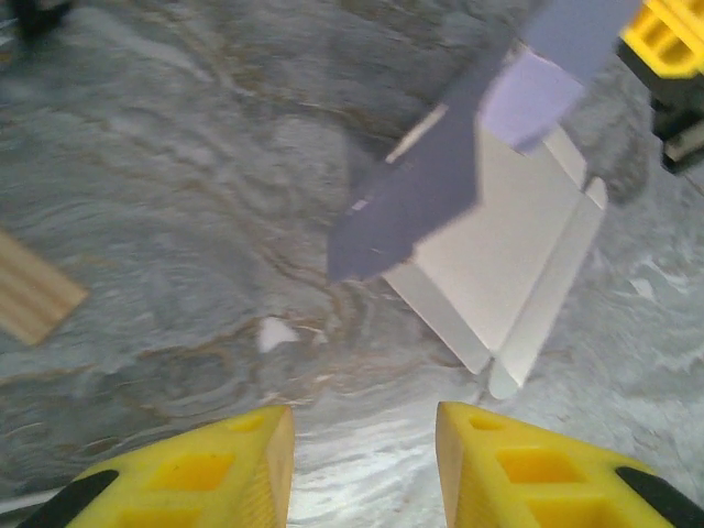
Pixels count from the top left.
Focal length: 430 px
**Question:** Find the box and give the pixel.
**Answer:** (495, 253)

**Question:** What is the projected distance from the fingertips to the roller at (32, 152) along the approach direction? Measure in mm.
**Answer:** I'd need a view that shows the roller, and this one doesn't.

